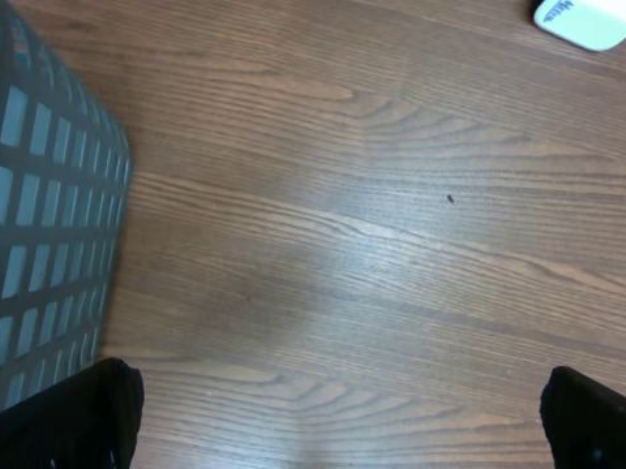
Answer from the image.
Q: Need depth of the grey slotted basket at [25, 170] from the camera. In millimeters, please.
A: approximately 208 mm
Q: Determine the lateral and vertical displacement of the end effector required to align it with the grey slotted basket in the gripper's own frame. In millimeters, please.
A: left by 155 mm; up by 10 mm
